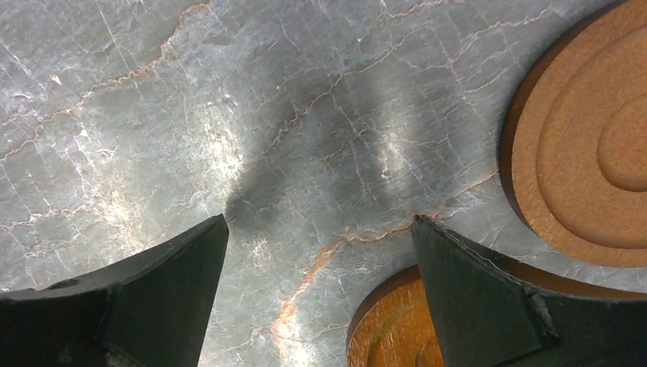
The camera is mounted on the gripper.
Q: How far am I from the orange-brown coaster at (x=574, y=135), measured at the fingertips?
[A] 182 millimetres [B] 109 millimetres
A: [B] 109 millimetres
